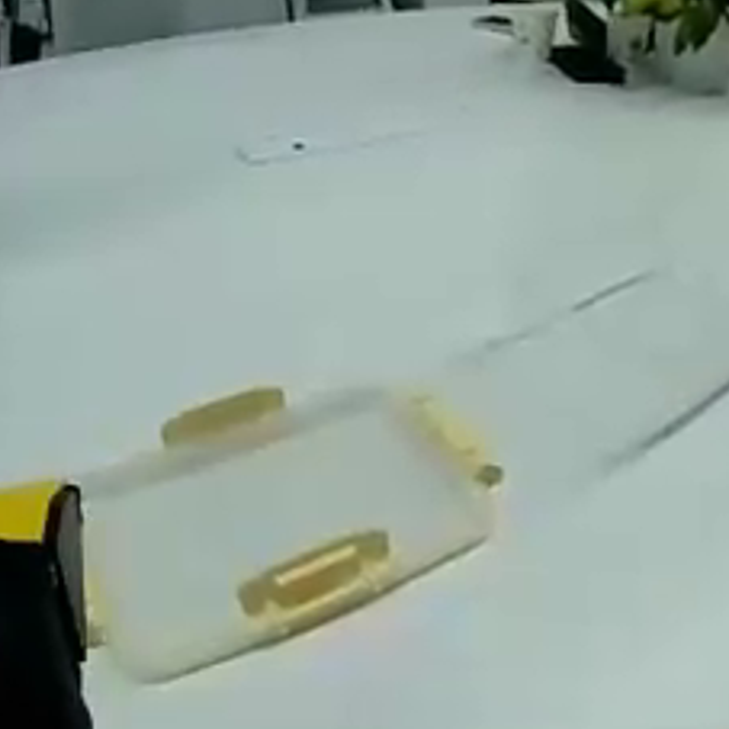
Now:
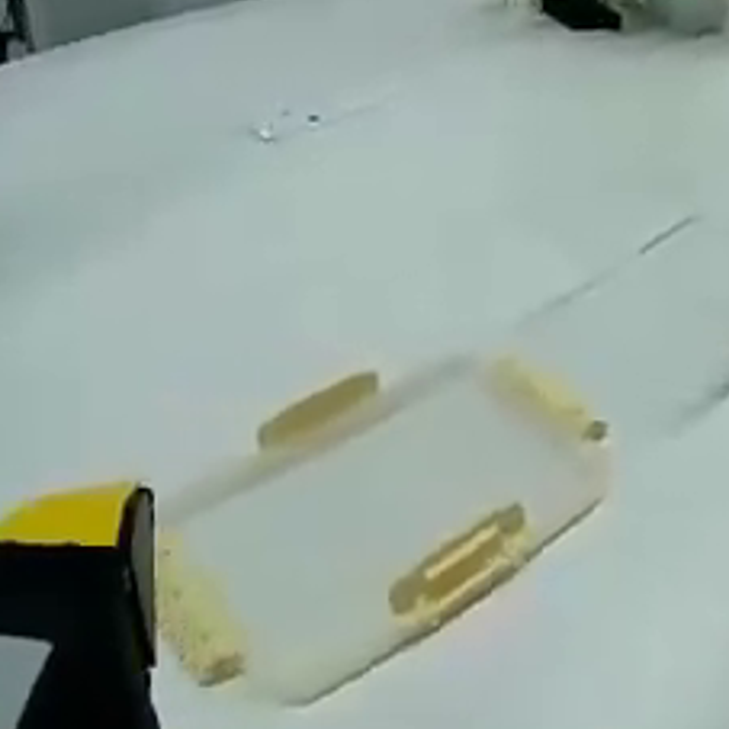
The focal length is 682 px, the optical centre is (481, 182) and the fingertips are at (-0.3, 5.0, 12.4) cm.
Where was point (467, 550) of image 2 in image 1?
[320, 565]
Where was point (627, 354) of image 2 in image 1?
[552, 402]
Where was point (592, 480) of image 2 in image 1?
[478, 520]
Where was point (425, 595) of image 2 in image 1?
[276, 601]
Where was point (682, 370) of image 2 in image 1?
[608, 421]
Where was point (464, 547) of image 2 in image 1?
[317, 561]
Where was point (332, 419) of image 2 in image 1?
[235, 427]
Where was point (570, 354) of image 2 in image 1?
[485, 399]
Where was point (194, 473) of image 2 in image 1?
[109, 462]
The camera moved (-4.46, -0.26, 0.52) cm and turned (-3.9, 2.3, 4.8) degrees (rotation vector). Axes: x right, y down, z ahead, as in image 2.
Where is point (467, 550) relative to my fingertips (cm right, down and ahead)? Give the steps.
Same point in image 1: (320, 565)
Lens distortion: too large to triangulate
Depth ~ 20.6 cm
Right of the camera ~ -0.5 cm
Down from the camera ~ 12.4 cm
From the fingertips = (right, down, depth) - fingertips = (-0.5, 12.4, 20.6) - (-0.3, 5.0, 12.4) = (-0.2, 7.4, 8.2) cm
If I closed now, would that point be between the fingertips? no
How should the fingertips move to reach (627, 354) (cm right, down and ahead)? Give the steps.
Same point in image 1: (552, 402)
Lens distortion: small
With the camera's turn undone = (552, 402) rotated by (3.9, -2.3, -4.8) degrees = (539, 346)
Disparity in x = 539 - 627 = -88 px
Pixels from centre = 539 - 481 = 58 px
Depth = (focal length * move right - pixels from centre * move ahead) / disparity = (682 * (-4.46) - 58 * 0.52) / (-88) = (-3041.72 - 30.16) / (-88) = -3071.88 / (-88) = 34.9 cm
Right of the camera ~ 7.8 cm
Down from the camera ~ 9.2 cm
From the fingertips = (right, down, depth) - fingertips = (7.8, 9.2, 34.9) - (-0.3, 5.0, 12.4) = (8.1, 4.2, 22.5) cm
If I closed now, would that point be between the fingertips? no
